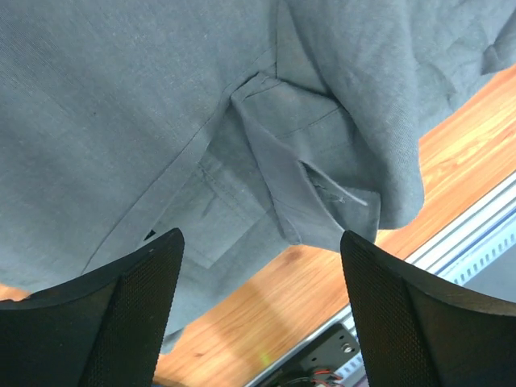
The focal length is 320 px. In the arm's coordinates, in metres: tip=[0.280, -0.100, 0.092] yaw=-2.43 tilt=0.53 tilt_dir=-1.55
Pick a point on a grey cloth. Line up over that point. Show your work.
Grey cloth: pixel (256, 126)
Spot straight below the gripper: (225, 183)
Error right in the picture ≈ 0.016 m
Error up in the picture ≈ 0.040 m
Picture right, in the arm's axes = (cos(yaw), sin(yaw)) = (cos(-2.43), sin(-2.43)) = (-0.757, -0.653)
Picture up, in the arm's axes = (-sin(yaw), cos(yaw)) = (0.653, -0.757)
Move = error right × picture right + error up × picture up = 0.016 × (-0.757, -0.653) + 0.040 × (0.653, -0.757) = (0.014, -0.041) m
Goal = tip + move = (0.280, -0.100) + (0.014, -0.041) = (0.294, -0.141) m
Length of the move = √(0.014² + (-0.041)²) = 0.043 m
Lined up already (within 0.02 m)? 0.043 ≥ 0.02, so no
